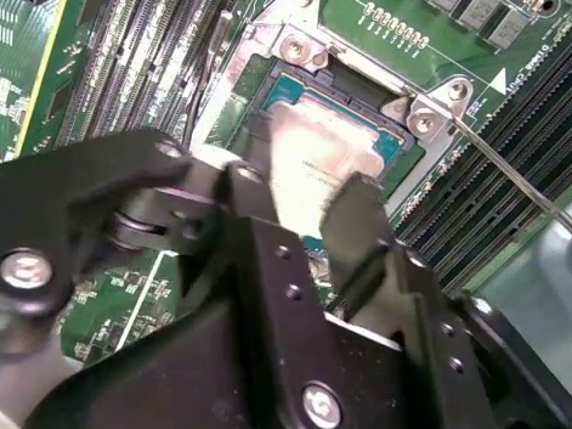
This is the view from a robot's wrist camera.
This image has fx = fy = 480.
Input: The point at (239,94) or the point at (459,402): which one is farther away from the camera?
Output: the point at (239,94)
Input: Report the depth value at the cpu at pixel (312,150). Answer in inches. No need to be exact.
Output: about 6 inches
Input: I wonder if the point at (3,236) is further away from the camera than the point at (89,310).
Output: no
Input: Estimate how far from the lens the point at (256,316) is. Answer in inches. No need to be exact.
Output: about 3 inches
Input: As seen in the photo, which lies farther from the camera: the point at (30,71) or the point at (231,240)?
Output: the point at (30,71)
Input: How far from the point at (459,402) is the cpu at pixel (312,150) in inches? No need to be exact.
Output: about 4 inches
